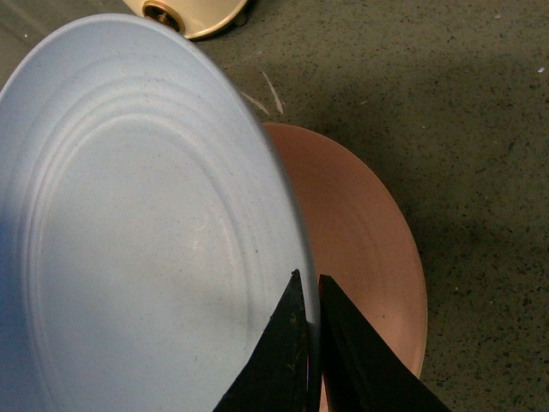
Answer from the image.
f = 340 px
Tell me how far into the scene point column 81, row 92 sits, measured from the camera.
Options: 0.16 metres | 0.24 metres
0.16 metres
How far away does point column 310, row 128 sit from the point where this was shot?
Options: 0.25 metres | 0.13 metres | 0.07 metres | 0.03 metres
0.25 metres
depth from camera for point column 451, row 305
Options: 0.18 metres | 0.33 metres | 1.09 metres | 0.60 metres
0.18 metres
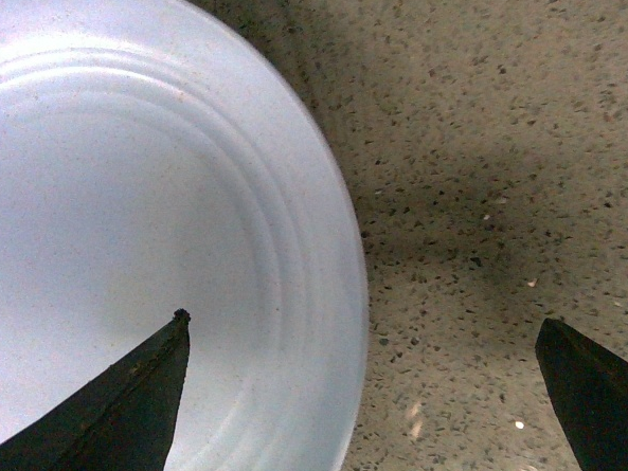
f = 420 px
Tell me how far into the scene point column 587, row 32 sits, measured from the camera.
Options: 0.06 metres | 0.22 metres | 0.14 metres | 0.09 metres
0.14 metres
How far away does point column 214, row 5 sit from the point where this was shot?
Options: 0.16 metres | 0.11 metres
0.16 metres
depth from camera for point column 400, row 138
Options: 0.15 metres | 0.08 metres | 0.04 metres
0.15 metres
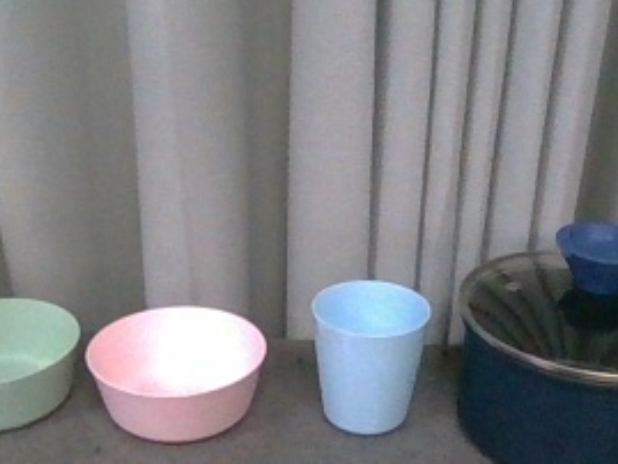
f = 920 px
Tell me how far into the scene point column 396, row 161 sits, measured from the camera.
Options: 1.80 metres | 0.63 metres | 1.07 metres | 0.37 metres
0.63 metres
How far away does point column 536, row 72 sit from the point where this was shot?
Options: 1.09 metres | 0.60 metres
0.60 metres
depth from camera for point column 134, row 449
Options: 0.57 metres | 1.14 metres
0.57 metres
